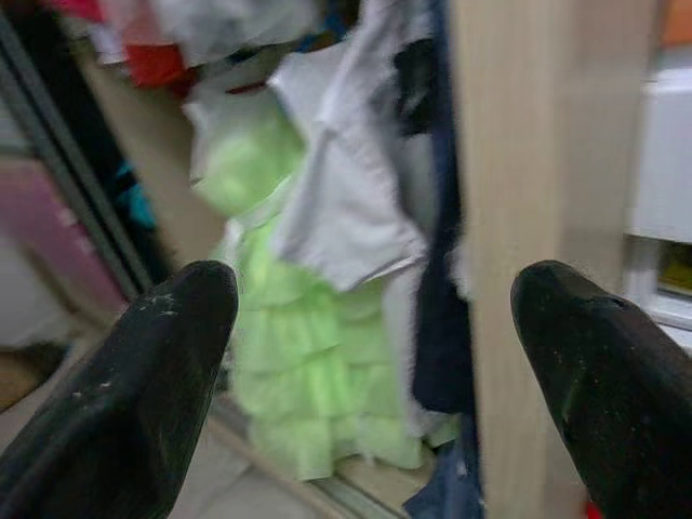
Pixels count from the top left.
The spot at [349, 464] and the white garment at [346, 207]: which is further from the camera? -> The spot at [349, 464].
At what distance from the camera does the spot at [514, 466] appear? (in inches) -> 12.5 inches.
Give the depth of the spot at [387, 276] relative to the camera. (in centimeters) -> 48.0 centimeters.
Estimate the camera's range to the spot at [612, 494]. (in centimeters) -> 6.6 centimeters.
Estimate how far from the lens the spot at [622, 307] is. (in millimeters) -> 70 millimeters.
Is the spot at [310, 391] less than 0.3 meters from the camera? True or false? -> False.
